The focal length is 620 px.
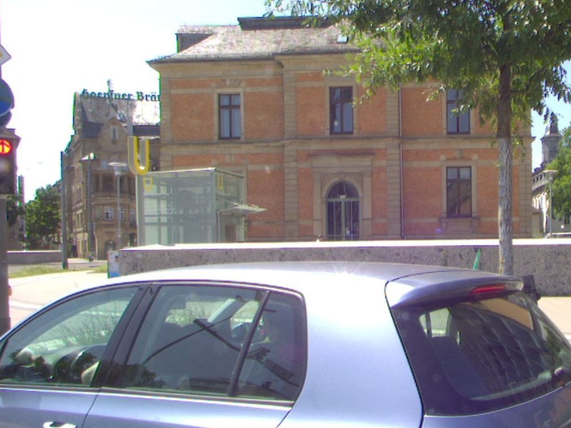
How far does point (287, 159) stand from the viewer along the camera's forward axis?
1315 inches

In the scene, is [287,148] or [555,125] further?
[287,148]

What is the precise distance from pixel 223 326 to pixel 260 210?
1184 inches

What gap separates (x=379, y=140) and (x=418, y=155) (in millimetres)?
2307

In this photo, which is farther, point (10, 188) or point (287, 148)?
point (287, 148)

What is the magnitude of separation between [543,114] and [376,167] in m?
27.4

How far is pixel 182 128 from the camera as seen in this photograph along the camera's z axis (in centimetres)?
3554

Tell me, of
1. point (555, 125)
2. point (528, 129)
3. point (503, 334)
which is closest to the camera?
point (503, 334)

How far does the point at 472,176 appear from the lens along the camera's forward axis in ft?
106

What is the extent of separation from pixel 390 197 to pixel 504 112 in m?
27.9

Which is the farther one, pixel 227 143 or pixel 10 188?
pixel 227 143

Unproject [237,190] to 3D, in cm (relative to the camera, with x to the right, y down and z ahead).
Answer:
(-193, -92, 2729)

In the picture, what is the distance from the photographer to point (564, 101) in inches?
206

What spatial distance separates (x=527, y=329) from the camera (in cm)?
268

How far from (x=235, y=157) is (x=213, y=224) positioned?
395 inches

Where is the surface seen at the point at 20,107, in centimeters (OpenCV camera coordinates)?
(-387, -150, 1017)

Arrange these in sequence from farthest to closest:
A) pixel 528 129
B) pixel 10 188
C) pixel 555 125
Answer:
pixel 10 188, pixel 528 129, pixel 555 125

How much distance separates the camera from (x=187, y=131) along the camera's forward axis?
35486 millimetres

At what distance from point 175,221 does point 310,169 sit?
964 cm

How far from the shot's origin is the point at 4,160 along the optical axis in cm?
988

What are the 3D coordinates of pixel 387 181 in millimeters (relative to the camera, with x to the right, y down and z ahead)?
(5338, -1641, 32290)

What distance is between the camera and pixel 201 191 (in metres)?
25.6

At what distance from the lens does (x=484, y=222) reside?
31.9m
